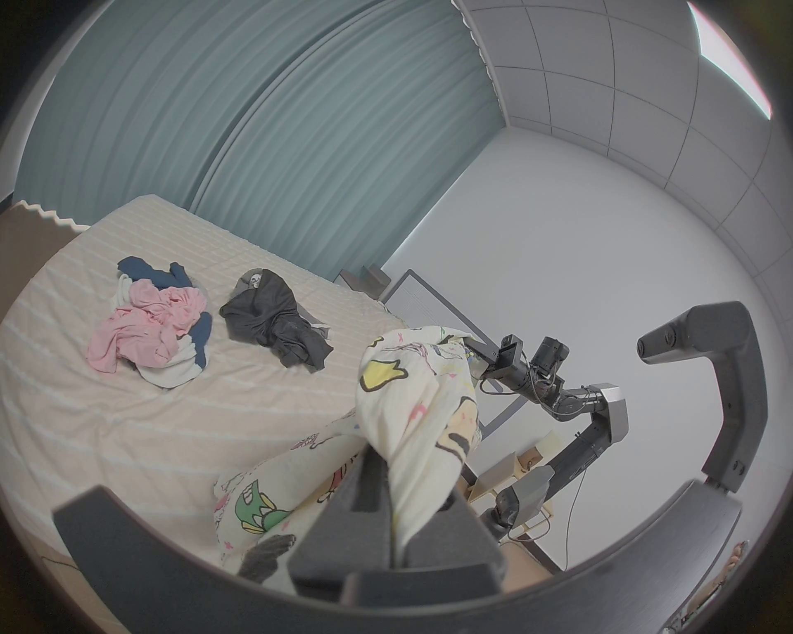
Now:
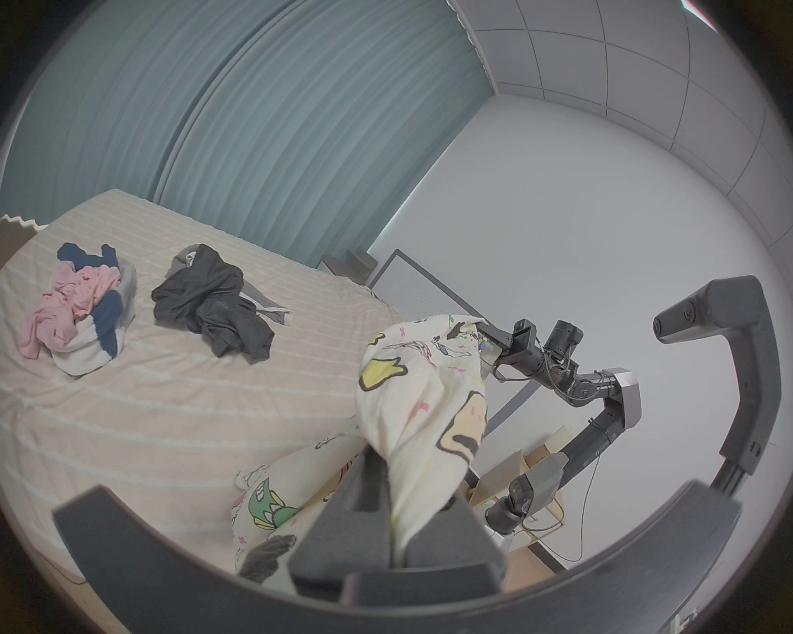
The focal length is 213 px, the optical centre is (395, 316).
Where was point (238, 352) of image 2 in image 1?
[301, 363]
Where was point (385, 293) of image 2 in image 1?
[397, 309]
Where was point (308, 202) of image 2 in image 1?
[333, 222]
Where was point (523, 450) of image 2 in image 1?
[517, 452]
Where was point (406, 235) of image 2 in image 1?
[419, 256]
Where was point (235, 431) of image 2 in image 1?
[313, 425]
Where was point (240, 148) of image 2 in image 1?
[277, 168]
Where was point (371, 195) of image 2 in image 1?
[389, 218]
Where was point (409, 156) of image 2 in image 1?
[425, 183]
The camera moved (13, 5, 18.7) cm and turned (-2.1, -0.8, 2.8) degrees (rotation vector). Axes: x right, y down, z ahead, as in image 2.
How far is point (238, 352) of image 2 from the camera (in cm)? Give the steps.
Same point in image 1: (301, 363)
Lens distortion: too large to triangulate
Depth ≈ 51.0 cm
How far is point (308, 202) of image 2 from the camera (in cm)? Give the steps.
Same point in image 1: (333, 222)
Lens distortion: too large to triangulate
Depth ≈ 140.5 cm
